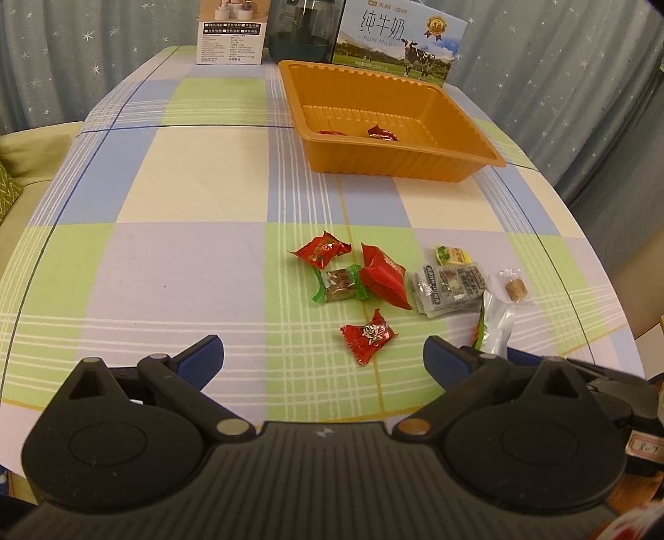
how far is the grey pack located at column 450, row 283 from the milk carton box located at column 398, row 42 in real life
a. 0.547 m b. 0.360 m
a

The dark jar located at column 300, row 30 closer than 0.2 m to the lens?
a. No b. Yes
a

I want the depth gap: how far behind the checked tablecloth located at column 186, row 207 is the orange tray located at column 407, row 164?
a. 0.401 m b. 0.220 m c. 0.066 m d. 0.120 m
c

